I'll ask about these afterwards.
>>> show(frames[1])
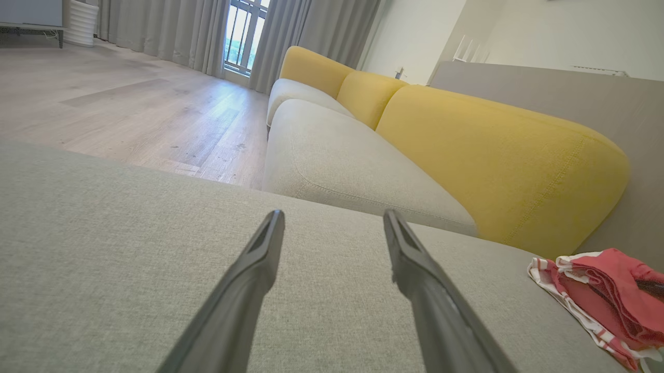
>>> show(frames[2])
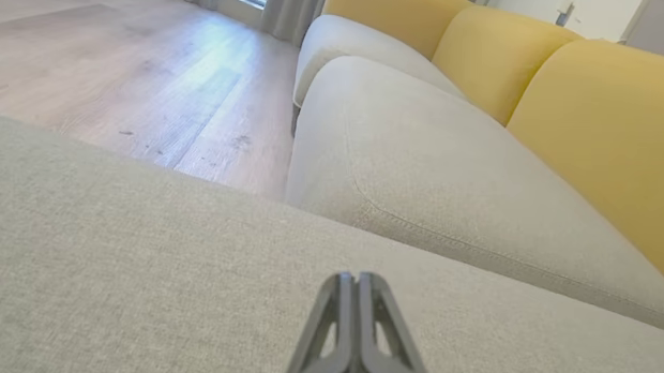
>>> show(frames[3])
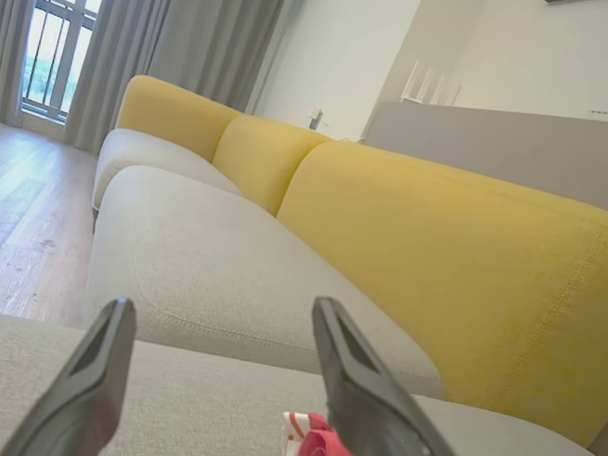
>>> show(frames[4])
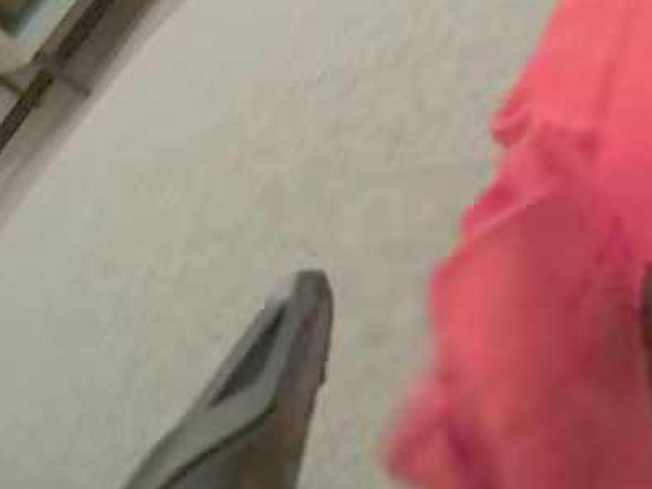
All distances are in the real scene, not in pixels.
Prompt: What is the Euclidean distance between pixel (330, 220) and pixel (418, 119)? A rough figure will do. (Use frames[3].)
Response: About 0.6 m apart.

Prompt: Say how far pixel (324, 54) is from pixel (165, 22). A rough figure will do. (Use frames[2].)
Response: Looks like 1.3 m.

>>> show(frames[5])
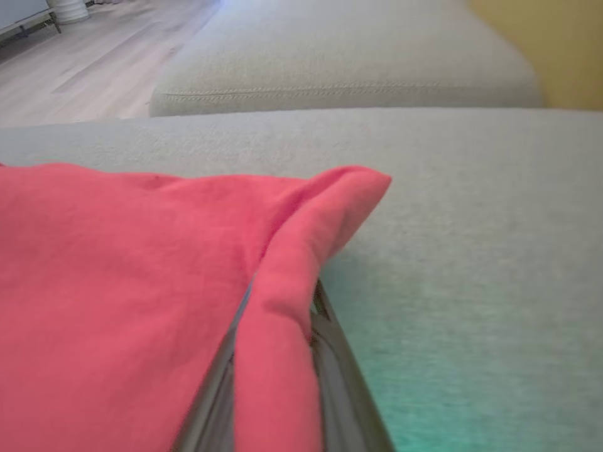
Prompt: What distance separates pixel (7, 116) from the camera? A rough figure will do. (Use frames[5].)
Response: It's about 1.2 m away.

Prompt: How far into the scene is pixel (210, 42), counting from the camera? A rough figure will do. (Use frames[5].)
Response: About 0.5 m from the camera.

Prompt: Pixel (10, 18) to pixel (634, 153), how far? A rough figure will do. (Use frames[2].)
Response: Roughly 1.9 m in a straight line.

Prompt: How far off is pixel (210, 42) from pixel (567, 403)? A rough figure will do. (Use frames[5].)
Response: Best guess: 0.6 m.

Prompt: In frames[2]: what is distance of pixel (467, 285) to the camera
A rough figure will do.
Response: Roughly 0.4 m.

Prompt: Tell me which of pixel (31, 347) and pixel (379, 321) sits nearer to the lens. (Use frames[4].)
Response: Pixel (379, 321), I think.

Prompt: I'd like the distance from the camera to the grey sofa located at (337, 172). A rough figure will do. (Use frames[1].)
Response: Its depth is about 0.6 m.

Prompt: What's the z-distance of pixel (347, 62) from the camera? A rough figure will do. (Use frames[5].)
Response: About 0.4 m from the camera.

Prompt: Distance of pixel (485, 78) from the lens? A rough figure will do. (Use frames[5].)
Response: Roughly 0.4 m from the viewpoint.

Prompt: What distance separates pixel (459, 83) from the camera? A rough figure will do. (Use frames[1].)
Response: Close to 1.5 m.

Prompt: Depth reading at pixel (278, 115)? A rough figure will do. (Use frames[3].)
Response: Looks like 3.0 m.

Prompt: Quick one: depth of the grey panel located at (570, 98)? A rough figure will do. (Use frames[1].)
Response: Estimated at 0.9 m.

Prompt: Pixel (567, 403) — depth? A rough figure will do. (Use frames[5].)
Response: The depth is 0.1 m.

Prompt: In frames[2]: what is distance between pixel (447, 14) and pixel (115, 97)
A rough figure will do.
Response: Best guess: 1.8 m.

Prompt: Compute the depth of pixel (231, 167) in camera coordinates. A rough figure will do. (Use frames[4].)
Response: I'd estimate 0.3 m.

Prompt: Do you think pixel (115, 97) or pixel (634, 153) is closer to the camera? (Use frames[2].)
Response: Looks like pixel (634, 153).

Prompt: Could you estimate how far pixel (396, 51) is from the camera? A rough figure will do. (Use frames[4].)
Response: Close to 0.3 m.

